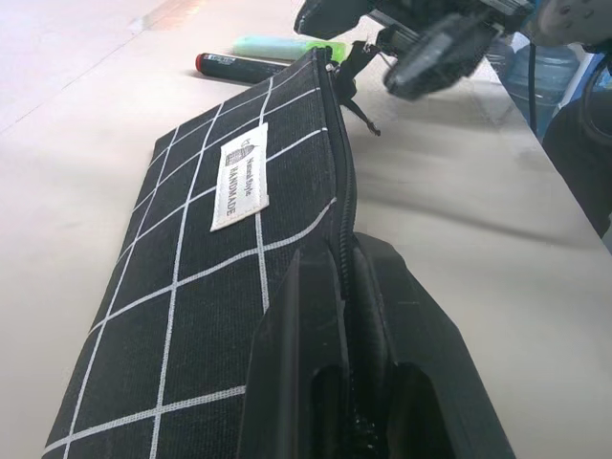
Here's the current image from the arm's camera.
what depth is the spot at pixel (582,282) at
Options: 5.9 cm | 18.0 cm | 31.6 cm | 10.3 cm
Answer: 18.0 cm
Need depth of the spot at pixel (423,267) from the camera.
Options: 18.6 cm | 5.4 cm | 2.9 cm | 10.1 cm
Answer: 18.6 cm
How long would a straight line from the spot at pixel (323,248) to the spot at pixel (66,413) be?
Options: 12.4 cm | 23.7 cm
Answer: 12.4 cm
